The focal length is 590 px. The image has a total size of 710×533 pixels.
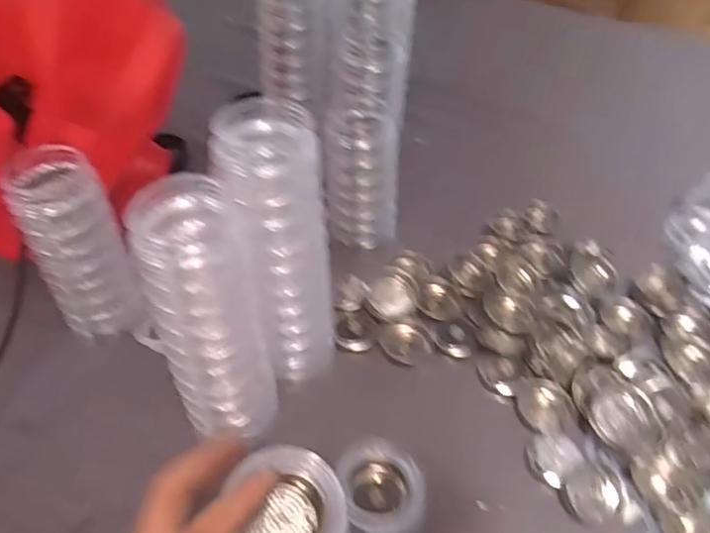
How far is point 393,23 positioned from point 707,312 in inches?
16.22

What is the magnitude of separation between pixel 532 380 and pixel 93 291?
37.1 centimetres

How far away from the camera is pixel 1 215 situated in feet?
1.464

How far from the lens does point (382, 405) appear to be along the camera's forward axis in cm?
48.8

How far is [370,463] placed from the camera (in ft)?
1.362

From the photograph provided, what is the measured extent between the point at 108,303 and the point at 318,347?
18.1 centimetres

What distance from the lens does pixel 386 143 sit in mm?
546

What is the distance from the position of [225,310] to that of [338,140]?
9.63 inches

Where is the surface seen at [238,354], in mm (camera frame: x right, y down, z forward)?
(-79, 59, 393)

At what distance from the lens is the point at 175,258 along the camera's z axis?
1.105 ft

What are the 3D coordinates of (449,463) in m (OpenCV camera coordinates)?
(0.074, 0.155, 0.464)

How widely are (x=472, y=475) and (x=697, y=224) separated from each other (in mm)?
383

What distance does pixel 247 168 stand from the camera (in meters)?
0.364

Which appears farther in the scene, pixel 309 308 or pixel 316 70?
pixel 316 70

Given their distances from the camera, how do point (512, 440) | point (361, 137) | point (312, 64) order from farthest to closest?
1. point (312, 64)
2. point (361, 137)
3. point (512, 440)

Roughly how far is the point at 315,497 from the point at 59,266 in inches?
11.48

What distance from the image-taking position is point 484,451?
0.467 metres

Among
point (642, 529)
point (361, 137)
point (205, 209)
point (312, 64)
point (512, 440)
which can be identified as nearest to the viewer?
point (205, 209)

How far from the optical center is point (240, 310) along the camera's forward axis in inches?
14.72

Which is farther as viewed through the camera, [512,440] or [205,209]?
[512,440]

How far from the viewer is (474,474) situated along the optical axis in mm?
457

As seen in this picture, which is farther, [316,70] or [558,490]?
[316,70]

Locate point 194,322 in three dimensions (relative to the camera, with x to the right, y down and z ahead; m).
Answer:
(-0.101, 0.035, 0.365)
